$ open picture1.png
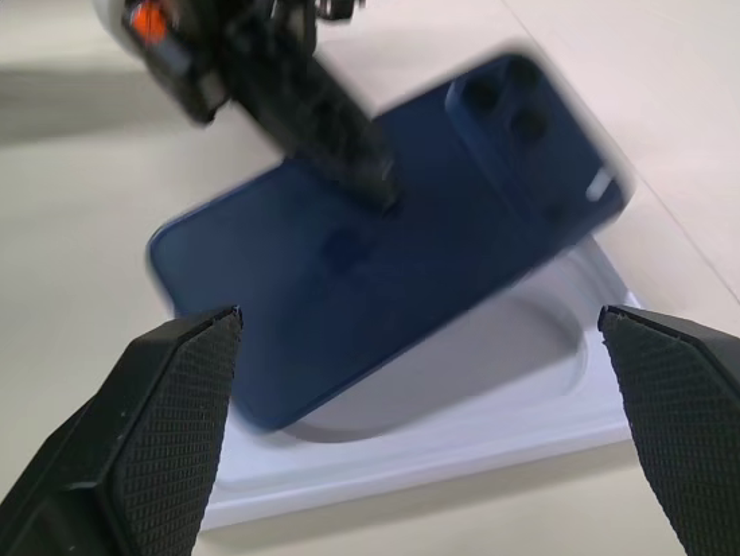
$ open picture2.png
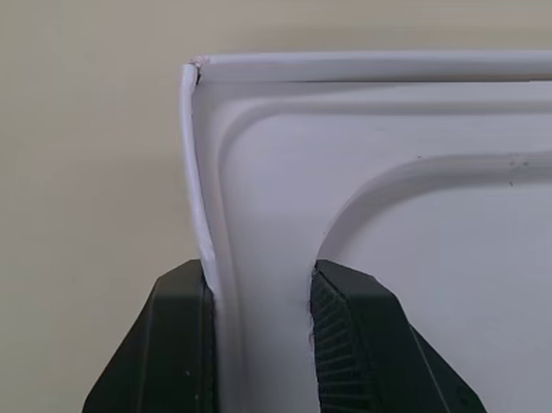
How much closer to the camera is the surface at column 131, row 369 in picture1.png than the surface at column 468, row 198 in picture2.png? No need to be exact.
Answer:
0.05 m
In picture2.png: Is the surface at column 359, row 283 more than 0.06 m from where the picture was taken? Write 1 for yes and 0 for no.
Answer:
1
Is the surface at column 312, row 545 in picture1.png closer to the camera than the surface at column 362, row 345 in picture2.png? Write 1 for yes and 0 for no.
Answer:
0
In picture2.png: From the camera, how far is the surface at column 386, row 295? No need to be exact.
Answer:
about 0.08 m
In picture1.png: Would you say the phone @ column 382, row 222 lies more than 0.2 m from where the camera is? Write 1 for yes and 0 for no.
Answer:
0
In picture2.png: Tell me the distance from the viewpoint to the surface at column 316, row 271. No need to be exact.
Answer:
about 0.09 m
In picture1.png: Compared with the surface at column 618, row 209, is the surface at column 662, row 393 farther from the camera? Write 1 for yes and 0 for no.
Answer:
0
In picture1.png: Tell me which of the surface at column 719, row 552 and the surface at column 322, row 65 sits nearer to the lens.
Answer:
the surface at column 719, row 552
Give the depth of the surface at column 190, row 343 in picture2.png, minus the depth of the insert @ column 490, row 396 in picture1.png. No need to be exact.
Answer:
-0.12 m
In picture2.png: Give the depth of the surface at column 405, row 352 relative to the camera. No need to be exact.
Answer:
about 0.07 m
